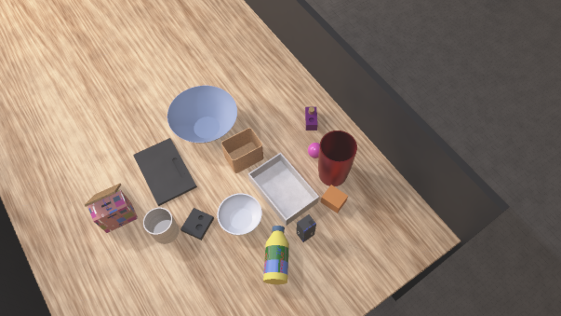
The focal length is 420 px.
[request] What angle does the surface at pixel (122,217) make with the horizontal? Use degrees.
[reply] Approx. 90°.
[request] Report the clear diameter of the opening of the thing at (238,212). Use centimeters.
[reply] Approx. 10 centimetres.
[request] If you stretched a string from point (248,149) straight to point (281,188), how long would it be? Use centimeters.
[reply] Approx. 15 centimetres.
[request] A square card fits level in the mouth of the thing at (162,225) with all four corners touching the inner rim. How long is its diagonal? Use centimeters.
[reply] Approx. 6 centimetres.
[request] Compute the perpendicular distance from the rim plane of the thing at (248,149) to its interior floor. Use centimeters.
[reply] Approx. 7 centimetres.
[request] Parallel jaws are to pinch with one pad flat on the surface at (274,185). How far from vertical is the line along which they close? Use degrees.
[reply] Approx. 0°.
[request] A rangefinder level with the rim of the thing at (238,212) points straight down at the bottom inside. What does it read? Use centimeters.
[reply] Approx. 3 centimetres.
